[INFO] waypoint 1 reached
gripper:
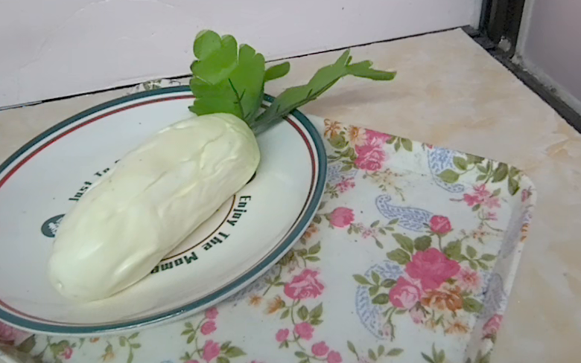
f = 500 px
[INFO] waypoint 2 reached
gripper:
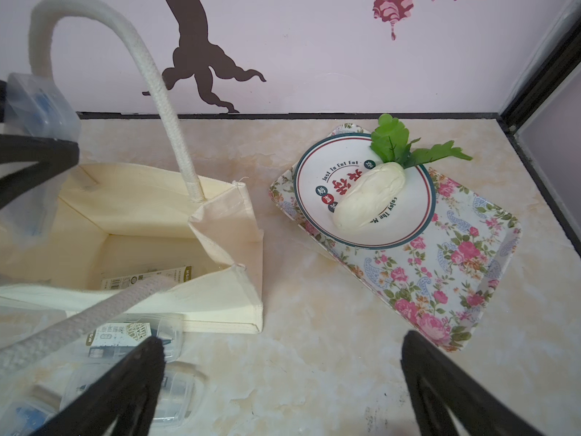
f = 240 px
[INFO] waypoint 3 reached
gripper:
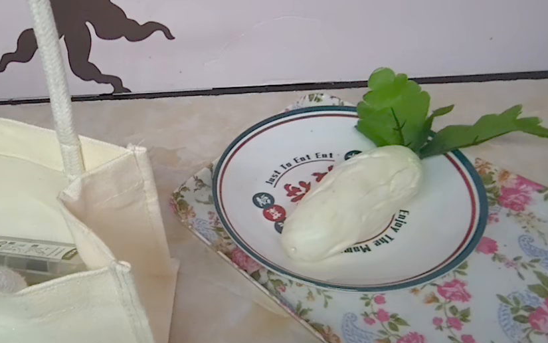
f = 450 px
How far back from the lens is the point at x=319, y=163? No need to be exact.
45 cm

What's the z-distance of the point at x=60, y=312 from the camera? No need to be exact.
21 cm

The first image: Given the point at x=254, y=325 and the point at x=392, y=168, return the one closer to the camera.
The point at x=254, y=325

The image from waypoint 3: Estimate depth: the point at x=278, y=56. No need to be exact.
57 cm

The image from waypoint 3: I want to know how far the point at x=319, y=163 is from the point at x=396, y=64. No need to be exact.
20 cm

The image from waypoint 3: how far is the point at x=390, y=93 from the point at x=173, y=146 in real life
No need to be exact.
20 cm

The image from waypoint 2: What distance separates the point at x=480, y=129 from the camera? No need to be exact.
45 cm

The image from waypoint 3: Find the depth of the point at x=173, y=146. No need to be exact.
47 cm

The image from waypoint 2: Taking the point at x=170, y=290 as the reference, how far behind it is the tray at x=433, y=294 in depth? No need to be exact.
13 cm

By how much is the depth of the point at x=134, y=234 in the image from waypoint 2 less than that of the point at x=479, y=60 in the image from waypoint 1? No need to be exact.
9 cm

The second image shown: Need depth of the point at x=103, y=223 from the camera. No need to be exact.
31 cm

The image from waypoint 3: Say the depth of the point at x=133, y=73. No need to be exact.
56 cm

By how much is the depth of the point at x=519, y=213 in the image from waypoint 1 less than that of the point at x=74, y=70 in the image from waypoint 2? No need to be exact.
18 cm

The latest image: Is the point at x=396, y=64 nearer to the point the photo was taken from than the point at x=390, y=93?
No

